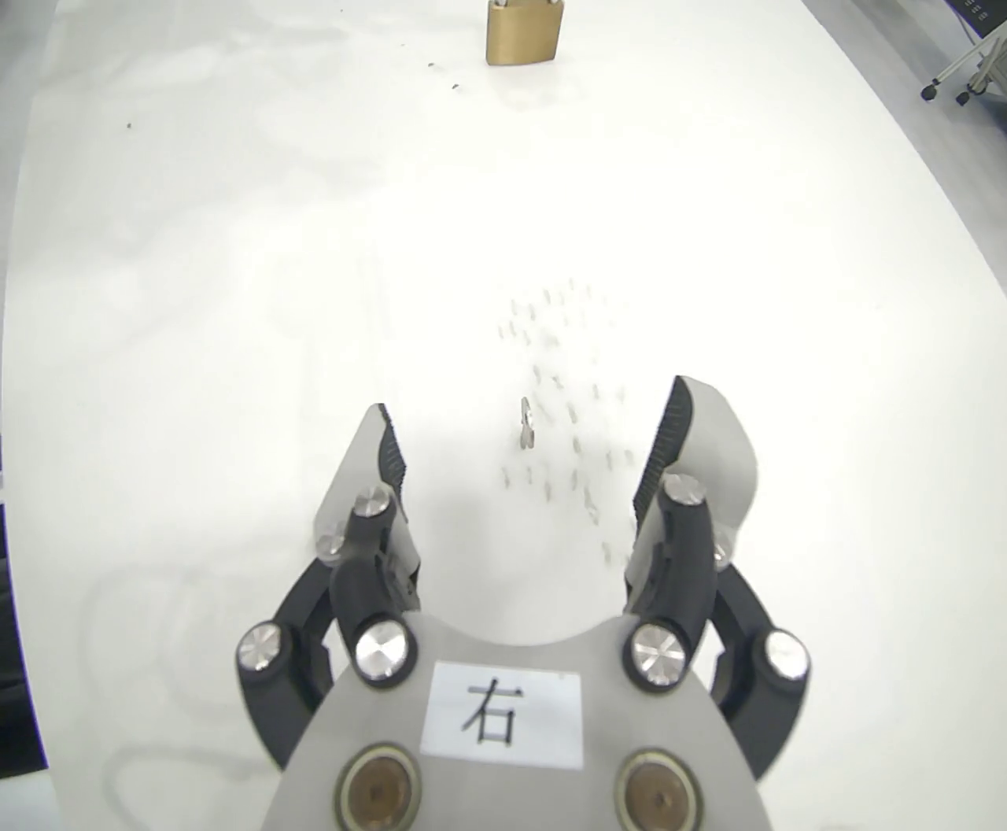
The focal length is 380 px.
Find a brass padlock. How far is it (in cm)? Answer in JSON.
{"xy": [523, 35], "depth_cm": 21.1}
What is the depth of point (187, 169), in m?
0.19
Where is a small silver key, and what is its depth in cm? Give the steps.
Pixel: (527, 424)
Opposite edges: (527, 399), (527, 448)
Apparent size = 448 - 399 = 49 px
Actual size ≈ 2.2 cm
Distance from the camera = focal length * actual size / apparent size = 380 * 2.2 / 49 = 17.1 cm
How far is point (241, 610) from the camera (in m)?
0.14
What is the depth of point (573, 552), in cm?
15.5
